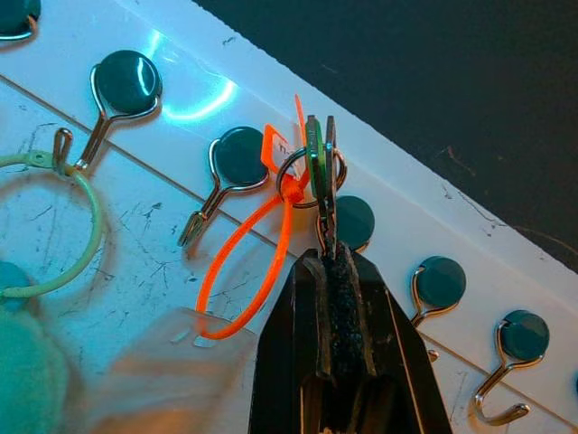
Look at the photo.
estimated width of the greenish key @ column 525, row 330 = 2.0 cm
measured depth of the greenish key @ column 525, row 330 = 15.0 cm
